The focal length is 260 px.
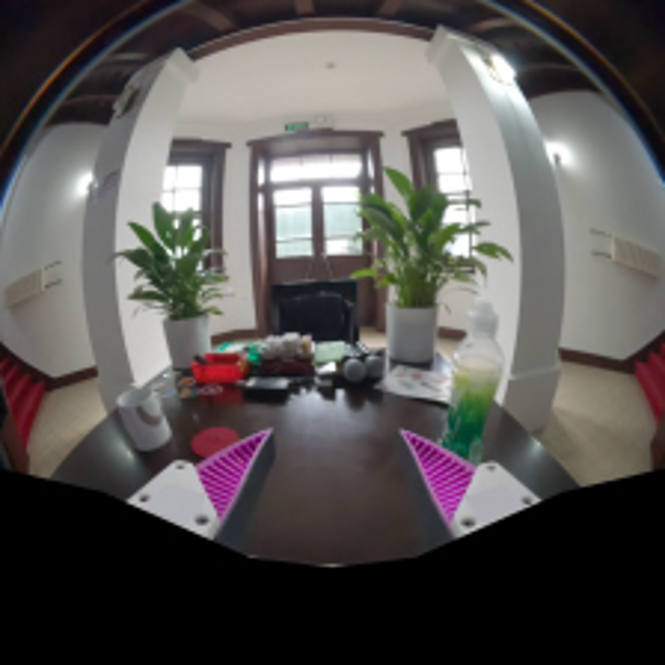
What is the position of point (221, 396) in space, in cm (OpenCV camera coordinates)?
(-24.7, 14.2, 51.7)

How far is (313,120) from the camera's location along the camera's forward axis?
2747mm

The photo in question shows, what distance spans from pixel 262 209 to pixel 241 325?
1683 millimetres

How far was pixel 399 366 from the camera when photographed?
636 millimetres

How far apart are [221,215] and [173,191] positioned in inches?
33.20

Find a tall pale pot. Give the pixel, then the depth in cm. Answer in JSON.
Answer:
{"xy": [414, 331], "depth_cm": 63.6}

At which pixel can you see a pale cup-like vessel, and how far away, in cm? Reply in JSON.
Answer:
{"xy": [143, 417], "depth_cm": 30.1}

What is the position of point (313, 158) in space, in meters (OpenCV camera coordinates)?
(-0.307, -2.525, 3.186)

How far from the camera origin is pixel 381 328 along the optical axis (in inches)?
143.01

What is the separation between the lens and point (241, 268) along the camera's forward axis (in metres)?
3.35

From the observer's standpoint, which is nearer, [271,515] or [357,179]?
[271,515]

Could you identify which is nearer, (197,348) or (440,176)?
(197,348)

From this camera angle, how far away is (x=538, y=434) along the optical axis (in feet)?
3.32

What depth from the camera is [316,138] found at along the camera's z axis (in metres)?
2.81

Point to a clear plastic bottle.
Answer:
(482, 363)

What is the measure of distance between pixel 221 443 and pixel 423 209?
0.63 meters

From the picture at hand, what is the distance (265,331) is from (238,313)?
463 mm

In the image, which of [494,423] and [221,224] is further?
[221,224]

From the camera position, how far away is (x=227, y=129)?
2735 millimetres

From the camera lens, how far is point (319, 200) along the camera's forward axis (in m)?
3.34
